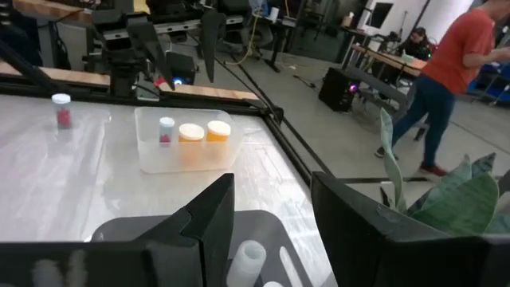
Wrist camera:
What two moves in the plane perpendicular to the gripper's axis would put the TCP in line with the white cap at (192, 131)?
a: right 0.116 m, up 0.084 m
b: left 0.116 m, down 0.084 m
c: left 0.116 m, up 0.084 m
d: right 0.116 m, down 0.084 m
b

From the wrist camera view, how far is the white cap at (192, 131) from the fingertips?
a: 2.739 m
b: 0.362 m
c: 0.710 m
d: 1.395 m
b

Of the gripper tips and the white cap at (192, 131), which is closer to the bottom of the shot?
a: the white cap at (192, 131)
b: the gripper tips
b

